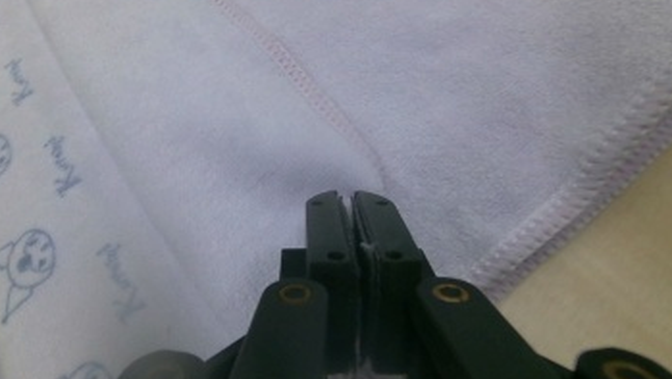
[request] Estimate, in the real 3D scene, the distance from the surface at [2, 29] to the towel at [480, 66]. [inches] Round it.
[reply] 8 in.
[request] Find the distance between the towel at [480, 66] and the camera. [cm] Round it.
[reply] 13 cm.
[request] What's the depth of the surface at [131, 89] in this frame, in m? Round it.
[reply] 0.16 m.
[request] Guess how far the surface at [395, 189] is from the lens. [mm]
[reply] 119 mm.
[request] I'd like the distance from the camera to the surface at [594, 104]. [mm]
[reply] 116 mm.
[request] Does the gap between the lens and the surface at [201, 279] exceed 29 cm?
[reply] Nope.
